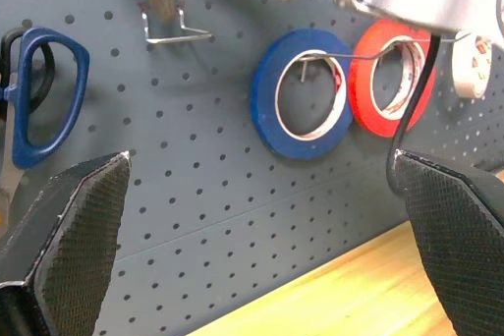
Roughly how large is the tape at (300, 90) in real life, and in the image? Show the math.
Actual size ≈ 11.5 cm
Opposite edges: (300, 30), (302, 159)
Size in pixels = √((302 − 300)² + (159 − 30)²) = 129 px
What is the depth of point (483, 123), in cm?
52.4
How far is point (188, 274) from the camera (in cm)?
34.9
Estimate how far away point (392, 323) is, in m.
0.344
